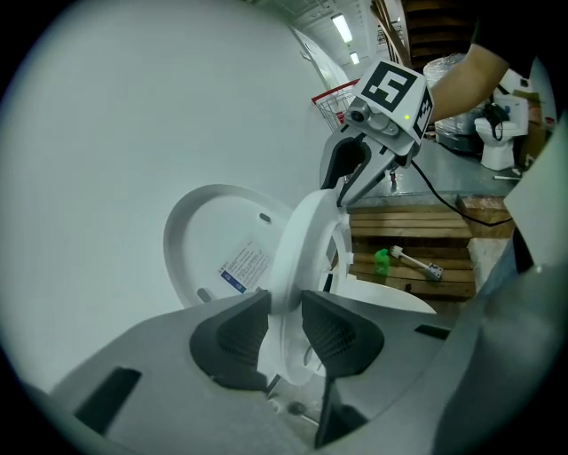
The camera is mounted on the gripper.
camera proximity point [331, 133] vs point [213, 274]: point [213, 274]
additional distance point [257, 212] beyond point [201, 287] (centimetres): 13.9
point [190, 228] depth estimate (centimetres): 27.2
depth to point [328, 279] (centimetres): 49.0
estimated depth of point [202, 213] (centimetres): 29.7
point [328, 279] / point [213, 274] distance (centimetres): 40.8
